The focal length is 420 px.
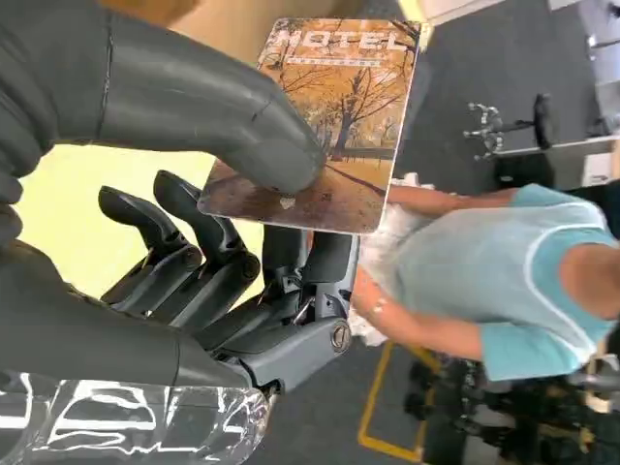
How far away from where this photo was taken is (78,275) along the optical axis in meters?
0.435

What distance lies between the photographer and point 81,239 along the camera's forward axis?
0.436 metres

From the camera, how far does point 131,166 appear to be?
474mm

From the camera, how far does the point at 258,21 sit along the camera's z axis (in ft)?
2.003

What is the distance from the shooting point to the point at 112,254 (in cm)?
46.2

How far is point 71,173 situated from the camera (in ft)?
1.394

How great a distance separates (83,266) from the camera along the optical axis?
438 millimetres

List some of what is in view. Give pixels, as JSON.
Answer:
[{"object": "card", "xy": [336, 116]}]

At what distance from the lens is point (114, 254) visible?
46.3cm
